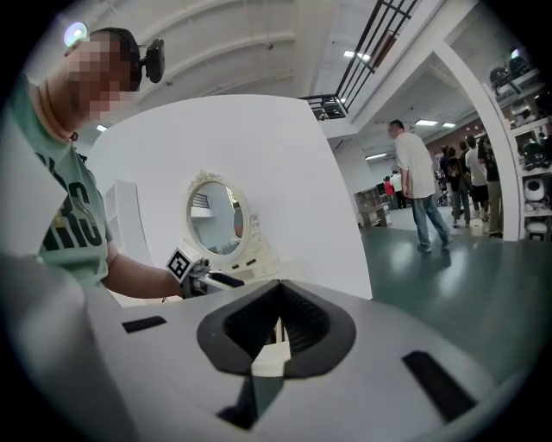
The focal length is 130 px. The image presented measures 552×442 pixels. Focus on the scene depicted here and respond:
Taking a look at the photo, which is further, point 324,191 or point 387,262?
point 387,262

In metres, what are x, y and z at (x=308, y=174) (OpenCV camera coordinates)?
(0.231, -0.324, 0.966)

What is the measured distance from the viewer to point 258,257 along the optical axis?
0.91m

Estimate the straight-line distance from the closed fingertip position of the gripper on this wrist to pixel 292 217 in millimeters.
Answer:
863

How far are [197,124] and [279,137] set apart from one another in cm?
79.1

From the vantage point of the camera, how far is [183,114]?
0.95m

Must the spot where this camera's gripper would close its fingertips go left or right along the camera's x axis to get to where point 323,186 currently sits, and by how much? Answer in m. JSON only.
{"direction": "right", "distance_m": 0.352}

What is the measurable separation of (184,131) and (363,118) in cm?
331.1

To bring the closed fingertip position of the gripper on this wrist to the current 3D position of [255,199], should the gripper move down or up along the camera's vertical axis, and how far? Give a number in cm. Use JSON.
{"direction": "up", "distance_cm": 18.0}

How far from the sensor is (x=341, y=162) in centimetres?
396.5

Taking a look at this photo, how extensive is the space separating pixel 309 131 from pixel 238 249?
3.639 feet

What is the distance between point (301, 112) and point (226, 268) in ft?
4.74

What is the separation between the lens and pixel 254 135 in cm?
96.1

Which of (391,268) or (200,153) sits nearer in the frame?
(200,153)

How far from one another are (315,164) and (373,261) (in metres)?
1.84

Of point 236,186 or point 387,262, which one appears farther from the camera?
point 387,262

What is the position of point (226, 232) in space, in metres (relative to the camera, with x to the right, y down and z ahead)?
(-0.400, 0.121, 0.963)

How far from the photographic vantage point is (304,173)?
0.96m

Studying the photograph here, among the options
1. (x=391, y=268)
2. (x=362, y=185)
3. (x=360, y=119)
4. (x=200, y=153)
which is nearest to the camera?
(x=200, y=153)

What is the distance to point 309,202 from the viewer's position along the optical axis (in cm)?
96.4

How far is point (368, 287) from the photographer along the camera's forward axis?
96.5 centimetres

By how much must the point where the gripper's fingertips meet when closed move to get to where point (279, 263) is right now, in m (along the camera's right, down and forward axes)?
(0.012, 0.262, 0.743)

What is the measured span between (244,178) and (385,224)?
4.48m

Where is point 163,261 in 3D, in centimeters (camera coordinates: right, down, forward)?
(-107.3, 41.4, 95.3)

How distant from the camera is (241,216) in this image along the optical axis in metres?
0.95

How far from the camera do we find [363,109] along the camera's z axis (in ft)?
6.56

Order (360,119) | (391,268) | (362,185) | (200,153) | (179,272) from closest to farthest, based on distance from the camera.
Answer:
(179,272) < (200,153) < (391,268) < (360,119) < (362,185)
